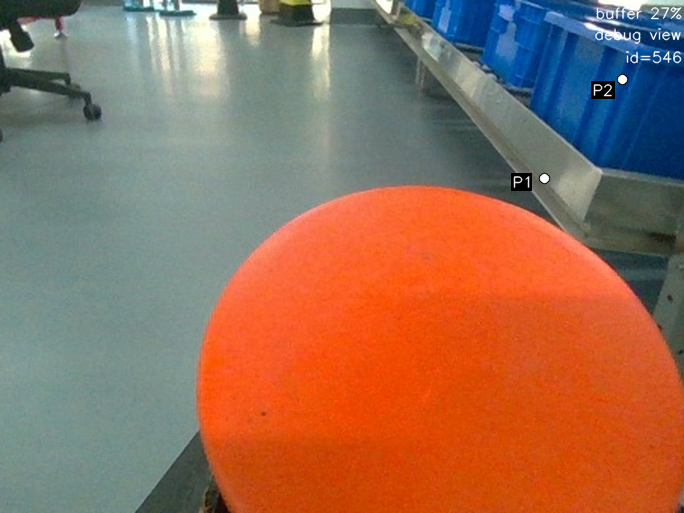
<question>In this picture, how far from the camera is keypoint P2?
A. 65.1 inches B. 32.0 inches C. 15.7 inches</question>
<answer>B.</answer>
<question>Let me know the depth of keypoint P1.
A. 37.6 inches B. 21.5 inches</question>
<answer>A.</answer>
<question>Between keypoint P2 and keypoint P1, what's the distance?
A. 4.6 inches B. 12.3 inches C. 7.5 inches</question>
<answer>C.</answer>
